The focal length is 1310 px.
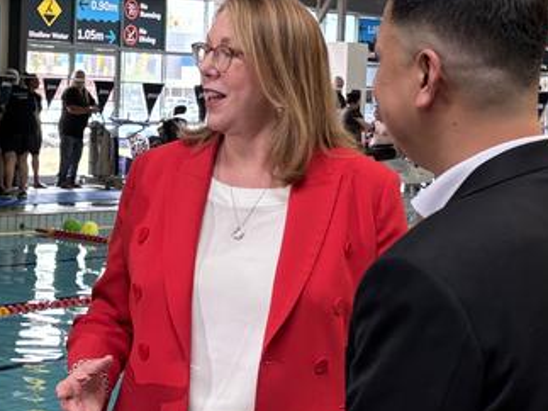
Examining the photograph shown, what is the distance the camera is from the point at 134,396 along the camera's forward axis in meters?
2.24

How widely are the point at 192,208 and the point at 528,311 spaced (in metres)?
1.11

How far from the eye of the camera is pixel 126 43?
770 inches

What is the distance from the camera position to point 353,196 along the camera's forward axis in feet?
7.58

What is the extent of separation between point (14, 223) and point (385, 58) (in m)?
11.9

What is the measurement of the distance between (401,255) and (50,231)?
11.6 meters

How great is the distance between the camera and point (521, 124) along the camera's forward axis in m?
1.40

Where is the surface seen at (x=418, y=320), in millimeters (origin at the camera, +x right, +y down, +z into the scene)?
(135, 107, 1239)

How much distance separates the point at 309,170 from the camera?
2334 mm

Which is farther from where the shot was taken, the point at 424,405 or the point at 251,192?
the point at 251,192

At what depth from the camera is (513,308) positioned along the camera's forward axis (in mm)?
1258

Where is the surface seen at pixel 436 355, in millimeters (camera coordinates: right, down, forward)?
(152, 140, 1235)

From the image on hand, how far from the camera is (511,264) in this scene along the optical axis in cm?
127

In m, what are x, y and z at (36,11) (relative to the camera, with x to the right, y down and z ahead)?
(-3.31, -2.71, 18.13)

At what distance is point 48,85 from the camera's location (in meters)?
17.2

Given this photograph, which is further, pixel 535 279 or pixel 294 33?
pixel 294 33

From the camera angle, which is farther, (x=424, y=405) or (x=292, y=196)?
(x=292, y=196)

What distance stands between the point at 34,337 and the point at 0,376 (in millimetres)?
1086

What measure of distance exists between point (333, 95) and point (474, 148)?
105cm

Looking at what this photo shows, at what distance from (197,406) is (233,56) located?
62 cm

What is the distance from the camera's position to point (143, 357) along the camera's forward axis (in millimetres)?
2245
